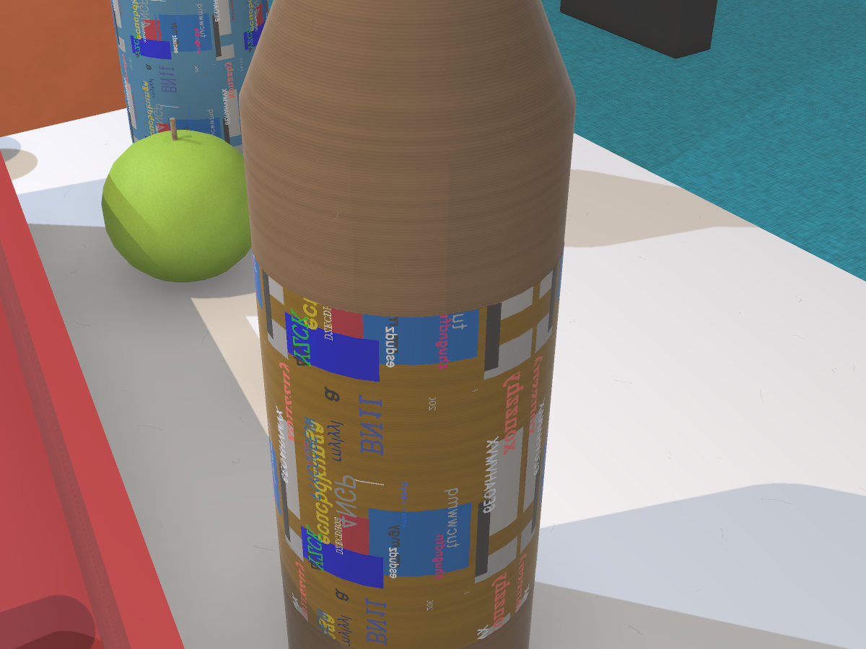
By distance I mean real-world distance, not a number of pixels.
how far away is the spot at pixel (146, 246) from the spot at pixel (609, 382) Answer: approximately 214 mm
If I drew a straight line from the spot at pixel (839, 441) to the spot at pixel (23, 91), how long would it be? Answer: approximately 800 mm
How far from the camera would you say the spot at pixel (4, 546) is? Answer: approximately 385 mm
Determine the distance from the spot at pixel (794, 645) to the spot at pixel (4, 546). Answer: approximately 267 mm
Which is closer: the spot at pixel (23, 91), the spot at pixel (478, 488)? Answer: the spot at pixel (478, 488)
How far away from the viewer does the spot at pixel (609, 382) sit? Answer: approximately 473 mm
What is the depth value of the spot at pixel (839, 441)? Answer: approximately 441 mm
